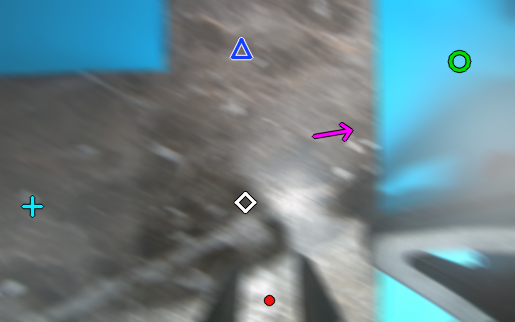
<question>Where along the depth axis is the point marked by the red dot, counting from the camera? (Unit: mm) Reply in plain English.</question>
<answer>Seen from the camera, the point marked by the red dot lies at a depth of 110 millimetres.</answer>
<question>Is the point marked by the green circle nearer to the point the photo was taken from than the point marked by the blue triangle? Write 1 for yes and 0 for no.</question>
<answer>0</answer>
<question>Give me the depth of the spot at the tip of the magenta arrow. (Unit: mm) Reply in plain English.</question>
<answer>The depth at the spot at the tip of the magenta arrow is 96 millimetres.</answer>
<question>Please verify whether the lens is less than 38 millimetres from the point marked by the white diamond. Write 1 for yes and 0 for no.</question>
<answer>0</answer>
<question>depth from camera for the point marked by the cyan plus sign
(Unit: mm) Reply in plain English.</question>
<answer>Relative to the camera, the point marked by the cyan plus sign sits at a depth of 73 millimetres.</answer>
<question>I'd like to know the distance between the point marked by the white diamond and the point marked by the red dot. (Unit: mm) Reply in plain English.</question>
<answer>The Euclidean distance from the point marked by the white diamond to the point marked by the red dot measures 53 millimetres.</answer>
